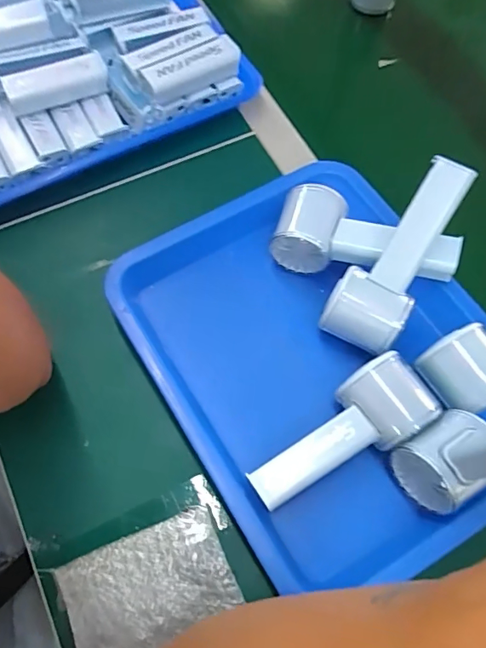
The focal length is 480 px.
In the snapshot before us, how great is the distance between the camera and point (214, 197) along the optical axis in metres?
0.51

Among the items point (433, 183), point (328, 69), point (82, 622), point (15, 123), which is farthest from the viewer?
point (328, 69)

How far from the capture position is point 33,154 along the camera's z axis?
47.3 centimetres

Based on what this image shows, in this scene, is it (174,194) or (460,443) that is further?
(174,194)

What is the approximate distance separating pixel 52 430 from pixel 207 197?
28.1 centimetres

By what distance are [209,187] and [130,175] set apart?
8.3 centimetres

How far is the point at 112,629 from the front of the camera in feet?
1.03

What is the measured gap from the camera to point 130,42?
0.51 metres

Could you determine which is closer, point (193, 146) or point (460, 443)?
point (460, 443)

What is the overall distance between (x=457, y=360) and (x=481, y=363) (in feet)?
0.05

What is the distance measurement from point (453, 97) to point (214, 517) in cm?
71.4

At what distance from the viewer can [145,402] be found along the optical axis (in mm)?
402

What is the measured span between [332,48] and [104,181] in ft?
1.39

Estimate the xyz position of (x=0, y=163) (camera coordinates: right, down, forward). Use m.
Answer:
(-0.243, -0.158, 0.476)

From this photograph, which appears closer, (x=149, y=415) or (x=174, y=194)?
(x=149, y=415)

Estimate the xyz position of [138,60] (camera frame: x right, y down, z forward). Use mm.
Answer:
(-107, -262, 501)

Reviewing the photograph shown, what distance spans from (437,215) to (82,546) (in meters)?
0.37

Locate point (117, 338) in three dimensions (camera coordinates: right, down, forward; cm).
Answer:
(-11.3, 1.4, 41.9)

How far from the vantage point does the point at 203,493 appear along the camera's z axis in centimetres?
37.0

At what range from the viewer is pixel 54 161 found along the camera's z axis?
48.0cm

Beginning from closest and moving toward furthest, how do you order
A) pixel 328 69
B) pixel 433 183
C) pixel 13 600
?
pixel 433 183 → pixel 13 600 → pixel 328 69

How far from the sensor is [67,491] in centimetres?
36.1

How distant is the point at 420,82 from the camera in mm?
751
